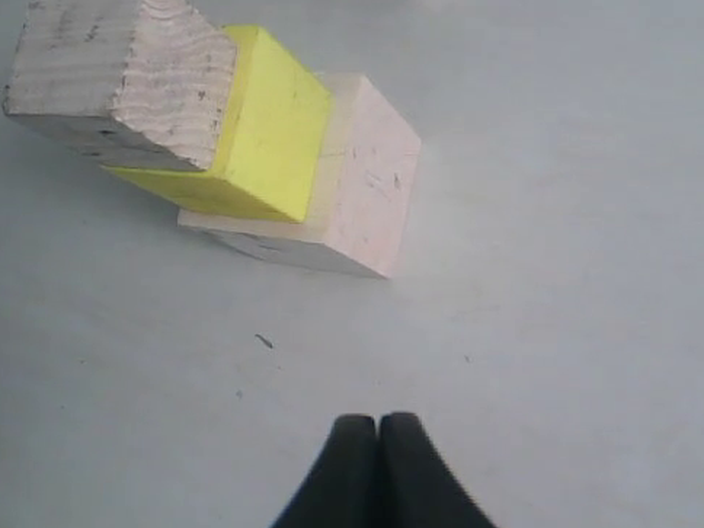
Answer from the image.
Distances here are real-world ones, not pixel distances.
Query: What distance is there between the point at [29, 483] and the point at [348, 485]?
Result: 421 millimetres
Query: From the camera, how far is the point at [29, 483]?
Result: 447 millimetres
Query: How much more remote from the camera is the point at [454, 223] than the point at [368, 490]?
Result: 272 millimetres
